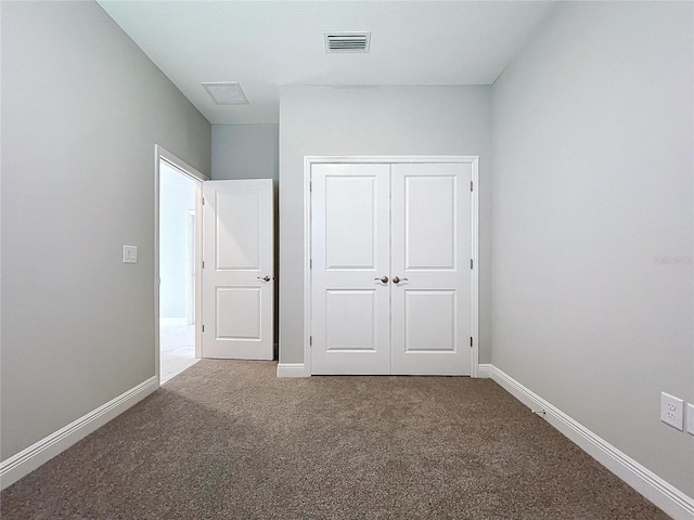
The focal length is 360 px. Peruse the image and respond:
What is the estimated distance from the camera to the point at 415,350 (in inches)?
130

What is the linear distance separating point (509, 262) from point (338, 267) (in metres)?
1.47

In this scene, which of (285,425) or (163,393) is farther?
(163,393)

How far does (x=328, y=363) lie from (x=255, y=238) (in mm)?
1591

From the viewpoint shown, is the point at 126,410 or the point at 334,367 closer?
the point at 126,410

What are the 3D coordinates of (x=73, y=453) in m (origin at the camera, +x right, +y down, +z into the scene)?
(-1.49, 1.05, 1.93)

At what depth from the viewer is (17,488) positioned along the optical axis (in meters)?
1.62

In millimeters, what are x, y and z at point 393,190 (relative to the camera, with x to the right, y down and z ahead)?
(426, -647, 3283)

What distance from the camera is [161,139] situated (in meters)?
3.06

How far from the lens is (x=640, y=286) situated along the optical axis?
1613 millimetres

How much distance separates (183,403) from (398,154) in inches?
108

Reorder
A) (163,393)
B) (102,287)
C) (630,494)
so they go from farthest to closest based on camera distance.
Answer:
1. (163,393)
2. (102,287)
3. (630,494)

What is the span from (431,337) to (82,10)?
344 centimetres

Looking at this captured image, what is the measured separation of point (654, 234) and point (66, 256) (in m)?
2.96

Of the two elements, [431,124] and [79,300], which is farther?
[431,124]

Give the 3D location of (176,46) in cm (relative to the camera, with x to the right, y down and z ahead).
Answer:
(-129, -162, 268)

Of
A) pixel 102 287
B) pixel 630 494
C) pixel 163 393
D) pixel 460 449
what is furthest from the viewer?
pixel 163 393

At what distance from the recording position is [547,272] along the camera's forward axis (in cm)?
238

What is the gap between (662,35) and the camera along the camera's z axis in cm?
151

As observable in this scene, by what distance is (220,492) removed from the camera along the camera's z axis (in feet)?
5.21

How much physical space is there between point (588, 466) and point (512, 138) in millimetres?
2312

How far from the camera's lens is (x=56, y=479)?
1.69 metres

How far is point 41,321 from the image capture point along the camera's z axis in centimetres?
184
